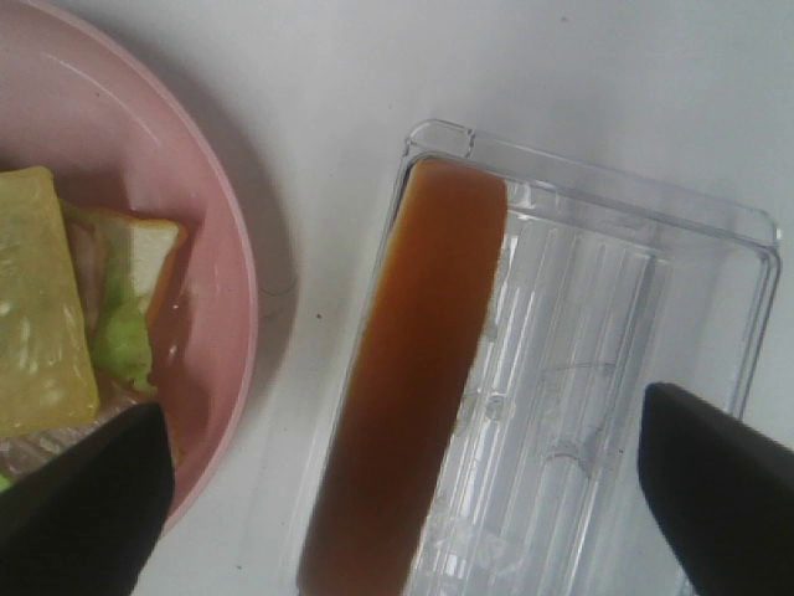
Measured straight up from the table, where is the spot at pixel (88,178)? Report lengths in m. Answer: 0.00 m
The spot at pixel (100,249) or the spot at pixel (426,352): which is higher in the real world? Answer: The spot at pixel (426,352)
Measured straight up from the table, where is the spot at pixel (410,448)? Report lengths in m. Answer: 0.14 m
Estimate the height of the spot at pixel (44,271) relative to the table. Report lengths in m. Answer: 0.04 m
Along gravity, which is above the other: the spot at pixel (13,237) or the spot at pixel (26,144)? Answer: The spot at pixel (13,237)
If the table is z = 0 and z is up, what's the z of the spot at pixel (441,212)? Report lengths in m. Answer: 0.12 m
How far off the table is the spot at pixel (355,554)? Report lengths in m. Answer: 0.14 m
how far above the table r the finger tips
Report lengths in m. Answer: 0.13 m
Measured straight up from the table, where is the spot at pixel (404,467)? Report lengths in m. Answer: 0.14 m
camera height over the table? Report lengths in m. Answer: 0.25 m
